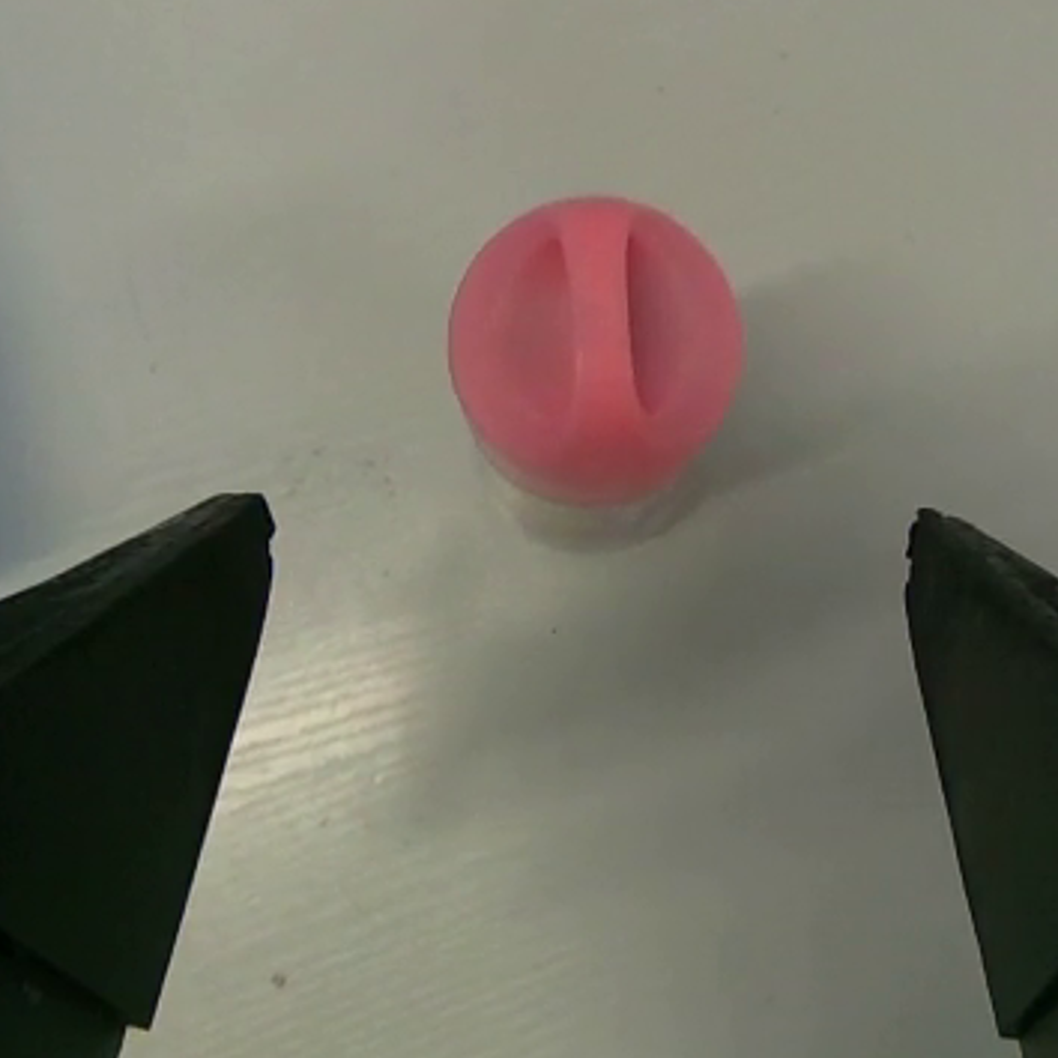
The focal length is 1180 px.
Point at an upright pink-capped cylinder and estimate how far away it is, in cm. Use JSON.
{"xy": [593, 351], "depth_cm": 15.7}
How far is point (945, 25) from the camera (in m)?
0.308
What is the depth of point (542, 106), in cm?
30.0
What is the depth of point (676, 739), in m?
0.272
